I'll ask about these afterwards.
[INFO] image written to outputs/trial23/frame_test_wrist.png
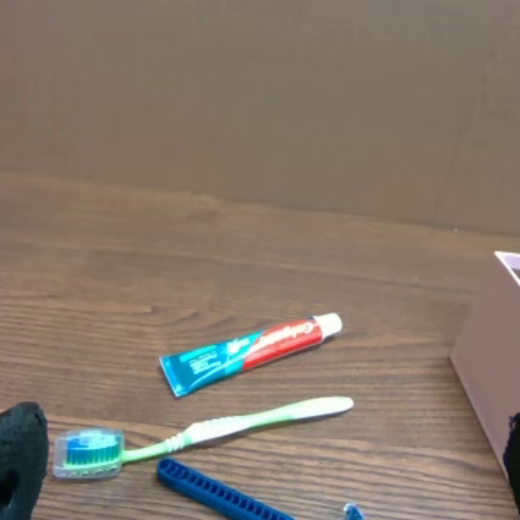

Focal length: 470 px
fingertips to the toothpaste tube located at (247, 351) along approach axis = 8.2 inches.
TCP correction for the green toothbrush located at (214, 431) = 1.6 inches to the left, 5.8 inches down.
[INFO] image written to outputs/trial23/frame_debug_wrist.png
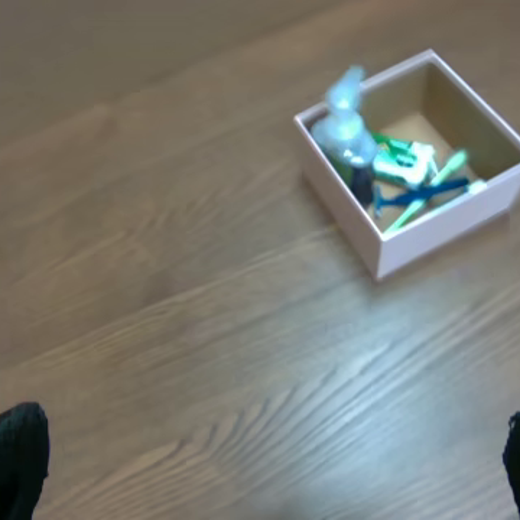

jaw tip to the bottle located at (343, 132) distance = 16.9 inches.
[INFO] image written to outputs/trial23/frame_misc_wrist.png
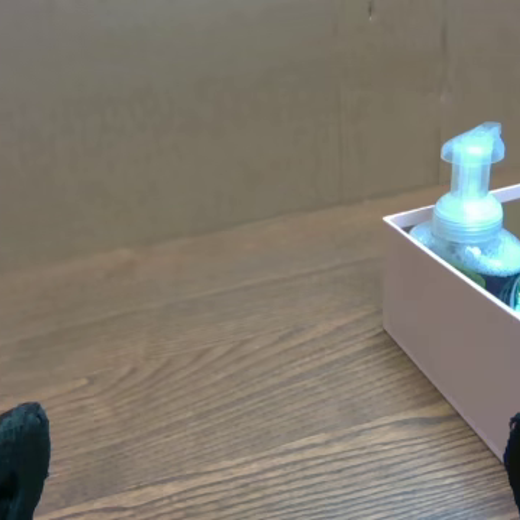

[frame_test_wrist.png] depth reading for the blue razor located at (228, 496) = 9.8 inches.
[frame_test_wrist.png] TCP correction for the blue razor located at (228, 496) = 1.1 inches to the left, 5.9 inches down.
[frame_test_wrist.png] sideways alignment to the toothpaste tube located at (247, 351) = 1.0 inches to the left.
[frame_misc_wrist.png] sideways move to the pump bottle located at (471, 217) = 4.6 inches to the right.
